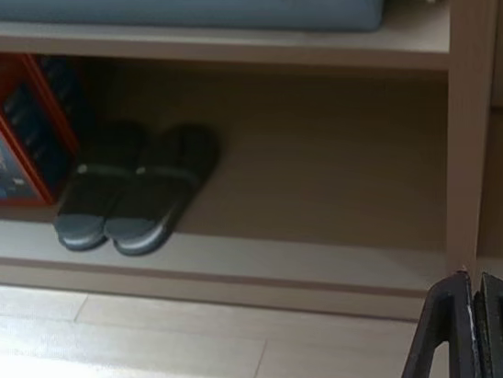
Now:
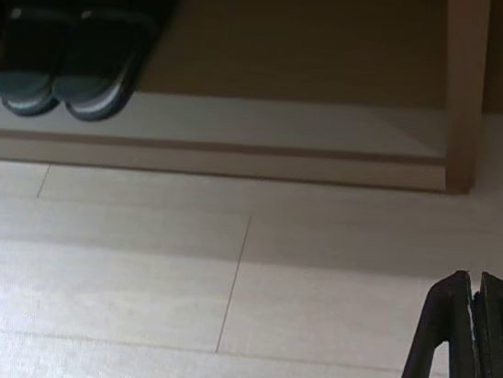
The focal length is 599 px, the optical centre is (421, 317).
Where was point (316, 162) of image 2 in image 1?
[329, 294]
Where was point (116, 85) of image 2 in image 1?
[159, 227]
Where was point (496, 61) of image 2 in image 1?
[489, 214]
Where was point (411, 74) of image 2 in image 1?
[415, 222]
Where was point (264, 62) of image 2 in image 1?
[289, 211]
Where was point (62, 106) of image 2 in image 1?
[110, 243]
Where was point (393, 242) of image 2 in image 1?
[396, 366]
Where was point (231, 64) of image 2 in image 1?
[260, 212]
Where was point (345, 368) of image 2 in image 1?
out of view
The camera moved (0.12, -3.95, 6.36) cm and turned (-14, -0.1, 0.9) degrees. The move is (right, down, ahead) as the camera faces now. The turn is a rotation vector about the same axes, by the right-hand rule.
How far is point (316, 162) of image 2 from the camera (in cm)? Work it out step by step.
In image 1: (329, 294)
Lens distortion: small
With the camera's turn undone = (329, 294) rotated by (14, 0.1, -0.9) degrees = (325, 145)
Parallax in y = 145 − 162 = -17 px
Pixels from centre = 145 − 317 = -172 px
Depth = (focal length × move down − pixels from centre × move ahead) / parallax = (599 × (-3.95) − (-172) × 6.36) / (-17) = (-2366.05 − (-1093.92)) / (-17) = -1272.13 / (-17) = 74.8 cm
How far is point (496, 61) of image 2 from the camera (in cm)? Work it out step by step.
In image 1: (489, 214)
Lens distortion: small
With the camera's turn undone = (489, 214) rotated by (14, 0.1, -0.9) degrees = (492, 52)
Parallax in y = 52 − 61 = -9 px, too small to triangulate
Depth by eye ≈ 86.7 cm
